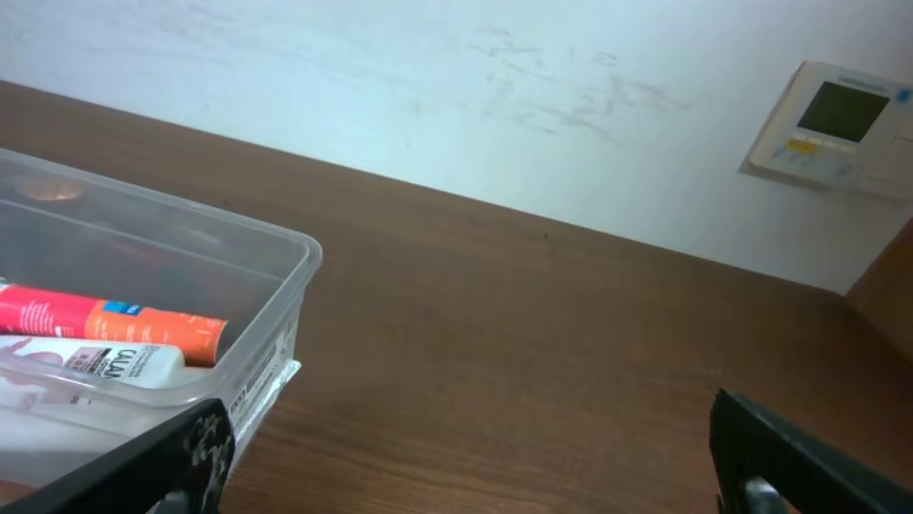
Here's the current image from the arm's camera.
**Question:** Given the gripper's current pointing direction, how far ahead of the fingertips is the container at (103, 240)? Use inches. Leave out the unit.
**Answer:** 7.4

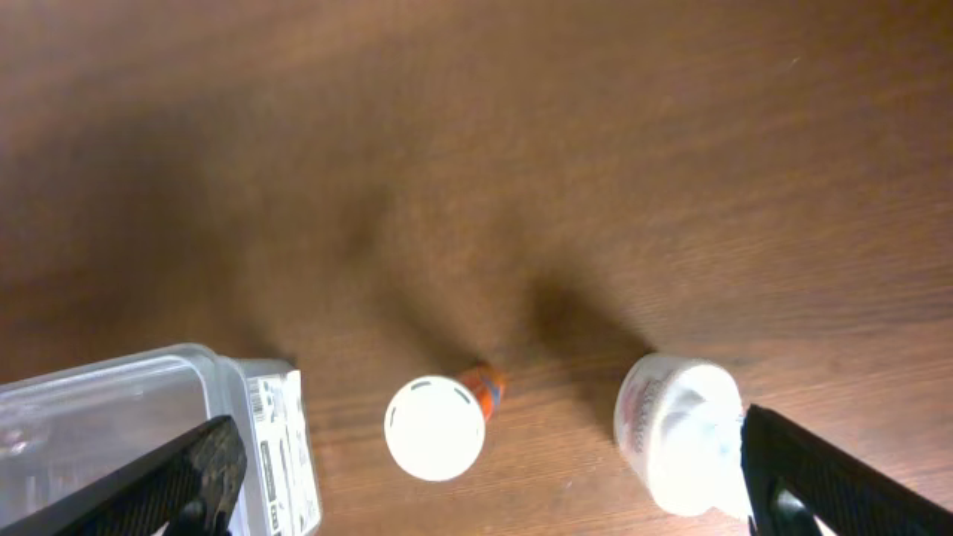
**Question:** Given the gripper's current pointing direction, how far ahead of the fingertips is the white bottle at (679, 411)? Use inches. Leave out the unit.
**Answer:** 3.0

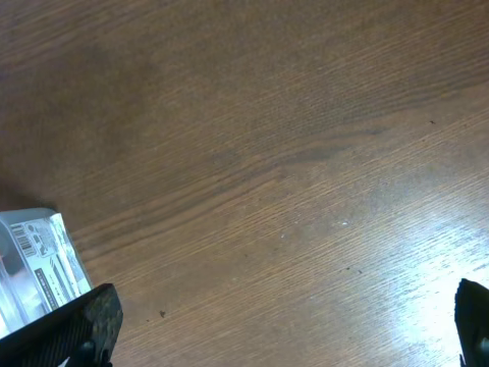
**Question:** Given the gripper's current pointing direction, how far ahead of the fingertips is the container at (30, 278)? Use inches. Leave out the unit.
**Answer:** 3.5

